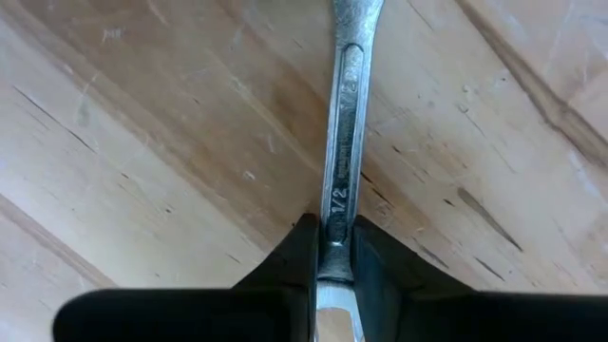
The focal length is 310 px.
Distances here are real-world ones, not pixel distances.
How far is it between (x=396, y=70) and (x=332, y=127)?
2.6 cm

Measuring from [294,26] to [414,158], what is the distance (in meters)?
0.06

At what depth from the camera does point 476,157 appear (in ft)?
0.33

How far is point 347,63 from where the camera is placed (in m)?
0.09

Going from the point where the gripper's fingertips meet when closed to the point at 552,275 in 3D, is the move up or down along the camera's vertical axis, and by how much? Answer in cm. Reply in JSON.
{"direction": "down", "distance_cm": 2.0}

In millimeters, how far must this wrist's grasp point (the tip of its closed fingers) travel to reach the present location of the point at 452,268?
46

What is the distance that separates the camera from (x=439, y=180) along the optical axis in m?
0.10

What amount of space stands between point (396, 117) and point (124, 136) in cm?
8.5

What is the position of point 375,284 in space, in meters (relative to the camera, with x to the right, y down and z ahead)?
(0.017, 0.027, 0.074)

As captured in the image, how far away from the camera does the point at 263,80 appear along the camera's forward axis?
0.09 m

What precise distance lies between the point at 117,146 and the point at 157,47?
1.30 inches

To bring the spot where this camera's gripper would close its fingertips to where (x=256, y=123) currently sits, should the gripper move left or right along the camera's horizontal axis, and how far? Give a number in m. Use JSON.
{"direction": "left", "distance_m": 0.026}

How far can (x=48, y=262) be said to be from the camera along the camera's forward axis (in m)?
0.10

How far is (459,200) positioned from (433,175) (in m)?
0.01

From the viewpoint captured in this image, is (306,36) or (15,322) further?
(15,322)

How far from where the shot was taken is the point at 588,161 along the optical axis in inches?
4.04

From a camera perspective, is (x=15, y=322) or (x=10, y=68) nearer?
(x=10, y=68)

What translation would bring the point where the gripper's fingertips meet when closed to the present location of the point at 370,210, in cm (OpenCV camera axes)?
(1.1, -0.6, -0.5)

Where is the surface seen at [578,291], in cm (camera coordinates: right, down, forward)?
(10.4, 4.5, 11.6)

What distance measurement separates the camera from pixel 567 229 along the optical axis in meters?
0.11

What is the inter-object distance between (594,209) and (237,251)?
4.96 inches

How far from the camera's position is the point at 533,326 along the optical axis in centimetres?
3.5

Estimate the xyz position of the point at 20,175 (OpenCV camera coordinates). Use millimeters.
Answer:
(-90, 1, 96)

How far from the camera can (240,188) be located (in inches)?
3.94
